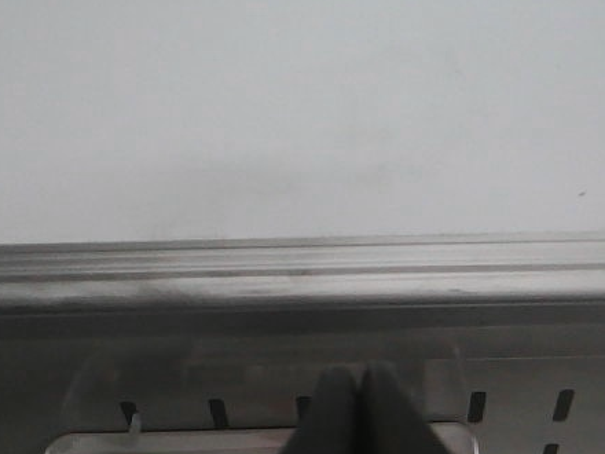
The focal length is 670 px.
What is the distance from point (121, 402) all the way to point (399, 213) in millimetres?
194

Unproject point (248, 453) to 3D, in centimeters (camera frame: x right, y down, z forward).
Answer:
(-2.5, 10.5, 31.5)

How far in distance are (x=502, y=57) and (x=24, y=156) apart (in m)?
0.146

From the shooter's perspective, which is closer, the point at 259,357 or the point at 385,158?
the point at 385,158

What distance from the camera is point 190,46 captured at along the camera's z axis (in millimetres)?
208

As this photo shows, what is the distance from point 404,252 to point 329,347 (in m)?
0.110

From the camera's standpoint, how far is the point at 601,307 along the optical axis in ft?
0.626

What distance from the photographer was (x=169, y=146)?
0.207 metres

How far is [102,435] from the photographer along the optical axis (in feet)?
1.085

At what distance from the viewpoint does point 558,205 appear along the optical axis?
19.2cm

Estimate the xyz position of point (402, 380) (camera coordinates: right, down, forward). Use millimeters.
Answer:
(45, 69, 299)

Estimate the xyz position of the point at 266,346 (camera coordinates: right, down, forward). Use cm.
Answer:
(-1.6, 5.2, 29.6)

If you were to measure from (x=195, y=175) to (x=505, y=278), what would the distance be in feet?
0.316

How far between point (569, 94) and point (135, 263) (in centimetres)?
13.7

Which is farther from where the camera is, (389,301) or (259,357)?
(259,357)

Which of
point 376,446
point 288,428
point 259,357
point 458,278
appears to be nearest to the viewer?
point 376,446

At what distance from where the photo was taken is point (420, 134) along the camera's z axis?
199 millimetres

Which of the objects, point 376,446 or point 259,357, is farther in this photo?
point 259,357

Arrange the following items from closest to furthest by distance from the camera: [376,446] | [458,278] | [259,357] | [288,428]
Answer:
[376,446] → [458,278] → [259,357] → [288,428]

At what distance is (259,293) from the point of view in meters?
0.198

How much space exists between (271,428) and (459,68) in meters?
0.207

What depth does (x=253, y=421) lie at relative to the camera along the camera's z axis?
0.333 metres

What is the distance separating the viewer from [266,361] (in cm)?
30.4
